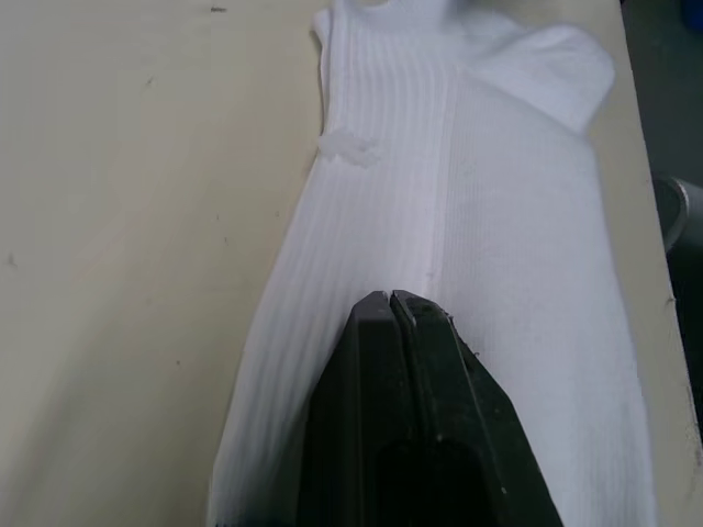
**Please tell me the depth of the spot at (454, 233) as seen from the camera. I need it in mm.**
about 107 millimeters

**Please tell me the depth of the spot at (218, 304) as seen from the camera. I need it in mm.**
about 98 millimeters

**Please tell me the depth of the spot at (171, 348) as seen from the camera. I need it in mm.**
about 94 millimeters

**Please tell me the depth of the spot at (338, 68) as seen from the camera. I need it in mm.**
about 131 millimeters

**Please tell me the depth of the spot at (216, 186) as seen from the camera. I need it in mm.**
about 118 millimeters

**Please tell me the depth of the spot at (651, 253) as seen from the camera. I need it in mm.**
about 120 millimeters

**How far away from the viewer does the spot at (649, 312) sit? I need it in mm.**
about 109 millimeters

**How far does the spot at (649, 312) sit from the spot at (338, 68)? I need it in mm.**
about 109 millimeters

